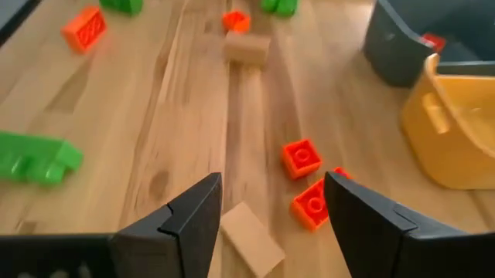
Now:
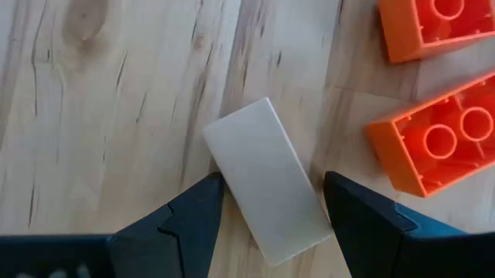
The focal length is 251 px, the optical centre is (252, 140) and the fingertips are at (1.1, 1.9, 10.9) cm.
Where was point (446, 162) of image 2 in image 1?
[319, 213]
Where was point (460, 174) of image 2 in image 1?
[325, 216]
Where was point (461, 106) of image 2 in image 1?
[319, 189]
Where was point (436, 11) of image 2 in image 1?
[298, 158]
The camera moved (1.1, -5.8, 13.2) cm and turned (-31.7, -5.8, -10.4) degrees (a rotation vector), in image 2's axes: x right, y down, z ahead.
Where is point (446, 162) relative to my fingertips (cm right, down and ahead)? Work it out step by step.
Same point in image 1: (319, 213)
Lens distortion: small
Without the rotation = (319, 213) rotated by (31.7, 5.8, 10.4) degrees = (344, 85)
Disparity in x = 344 − 446 = -102 px
Pixels from centre = 344 − 252 = 92 px
Depth = (focal length × move right − pixels from centre × move ahead) / disparity = (251 × 1.1 − 92 × 13.2) / (-102) = (276.1 − 1214.4) / (-102) = -938.3 / (-102) = 9.2 cm
Right of the camera = (x − centre x) × depth / focal length = (446 − 252) × 9.2 / 251 = 7.1 cm
Down from the camera = (y − centre y) × depth / focal length = (162 − 140) × 9.2 / 251 = 0.8 cm
Offset = (right, down, depth) − fingertips = (7.1, 0.8, 9.2) − (1.1, 1.9, 10.9) = (6.0, -1.1, -1.7) cm
Between the fingers? no
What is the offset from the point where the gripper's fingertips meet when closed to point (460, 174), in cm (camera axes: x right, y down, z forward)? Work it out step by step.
Same point in image 1: (325, 216)
Lens distortion: small
Without the rotation = (325, 216) rotated by (31.7, 5.8, 10.4) degrees = (349, 89)
Disparity in x = 349 − 460 = -111 px
Pixels from centre = 349 − 252 = 97 px
Depth = (focal length × move right − pixels from centre × move ahead) / disparity = (251 × 1.1 − 97 × 13.2) / (-111) = (276.1 − 1280.4) / (-111) = -1004.3 / (-111) = 9.0 cm
Right of the camera = (x − centre x) × depth / focal length = (460 − 252) × 9.0 / 251 = 7.5 cm
Down from the camera = (y − centre y) × depth / focal length = (174 − 140) × 9.0 / 251 = 1.2 cm
Offset = (right, down, depth) − fingertips = (7.5, 1.2, 9.0) − (1.1, 1.9, 10.9) = (6.4, -0.7, -1.9) cm
Between the fingers? no
